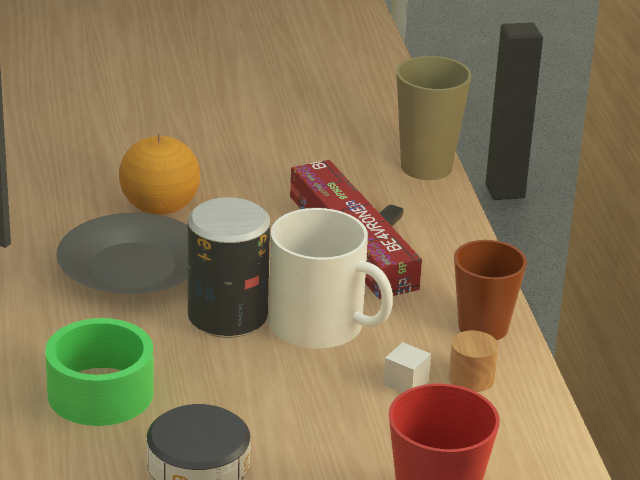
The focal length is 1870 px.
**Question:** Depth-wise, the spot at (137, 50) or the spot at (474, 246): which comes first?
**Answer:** the spot at (474, 246)

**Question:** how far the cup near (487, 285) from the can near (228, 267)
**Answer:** 23 cm

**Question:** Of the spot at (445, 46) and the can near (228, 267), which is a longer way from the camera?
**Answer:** the spot at (445, 46)

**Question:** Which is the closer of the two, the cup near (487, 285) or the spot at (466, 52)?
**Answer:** the cup near (487, 285)

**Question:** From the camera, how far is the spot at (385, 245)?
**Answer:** 179 cm

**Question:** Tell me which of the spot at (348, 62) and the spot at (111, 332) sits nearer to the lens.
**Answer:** the spot at (111, 332)

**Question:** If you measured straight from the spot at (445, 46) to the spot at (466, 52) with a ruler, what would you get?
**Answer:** 5 cm

